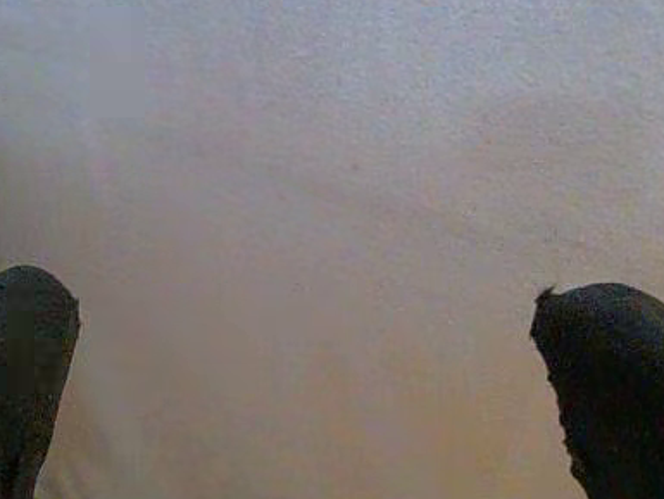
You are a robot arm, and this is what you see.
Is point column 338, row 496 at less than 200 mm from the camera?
no
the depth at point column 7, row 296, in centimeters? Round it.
8
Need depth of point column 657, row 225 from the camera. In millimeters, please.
231
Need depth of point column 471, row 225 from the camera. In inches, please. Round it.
10
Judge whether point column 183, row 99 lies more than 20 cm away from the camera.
yes
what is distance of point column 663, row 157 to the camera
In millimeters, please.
218
